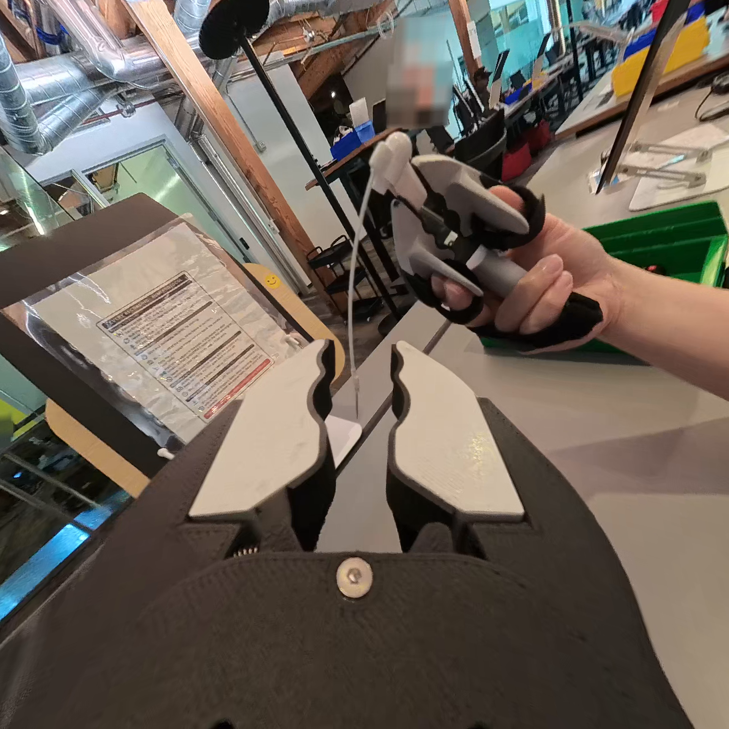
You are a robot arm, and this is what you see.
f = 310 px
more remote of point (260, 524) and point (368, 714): point (260, 524)
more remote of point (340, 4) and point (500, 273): point (340, 4)
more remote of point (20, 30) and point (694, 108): point (20, 30)
